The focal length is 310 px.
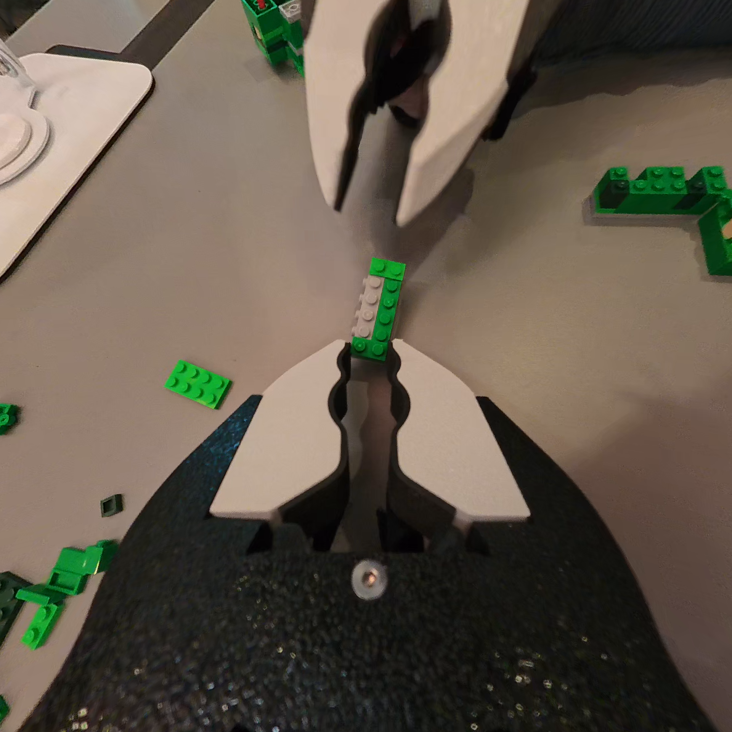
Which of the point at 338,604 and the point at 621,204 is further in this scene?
the point at 621,204

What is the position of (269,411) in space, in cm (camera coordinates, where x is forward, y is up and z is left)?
(8.8, -1.3, 2.8)

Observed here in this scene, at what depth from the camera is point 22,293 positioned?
0.634 feet

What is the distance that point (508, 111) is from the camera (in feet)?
0.59

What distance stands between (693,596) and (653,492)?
35 mm

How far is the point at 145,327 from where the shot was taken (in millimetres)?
175

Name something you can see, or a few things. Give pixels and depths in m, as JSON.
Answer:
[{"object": "grey table", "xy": [197, 245], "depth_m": 0.190}, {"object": "small dark green square tile", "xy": [110, 507], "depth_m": 0.143}, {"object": "white board", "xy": [71, 131], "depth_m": 0.234}, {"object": "flat green plate", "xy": [197, 384], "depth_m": 0.156}]

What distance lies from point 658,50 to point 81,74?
431mm

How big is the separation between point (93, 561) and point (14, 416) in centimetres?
9.7

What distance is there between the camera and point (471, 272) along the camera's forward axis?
0.16m

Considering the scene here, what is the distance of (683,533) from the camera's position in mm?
116

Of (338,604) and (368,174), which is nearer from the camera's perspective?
(338,604)

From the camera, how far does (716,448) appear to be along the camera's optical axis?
0.12 meters

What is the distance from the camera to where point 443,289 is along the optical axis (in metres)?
0.16

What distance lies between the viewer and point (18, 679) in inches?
4.94

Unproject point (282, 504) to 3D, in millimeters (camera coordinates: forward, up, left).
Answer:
(64, -29, 18)

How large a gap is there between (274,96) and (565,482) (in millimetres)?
297

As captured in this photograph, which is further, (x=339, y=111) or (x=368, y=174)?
(x=368, y=174)
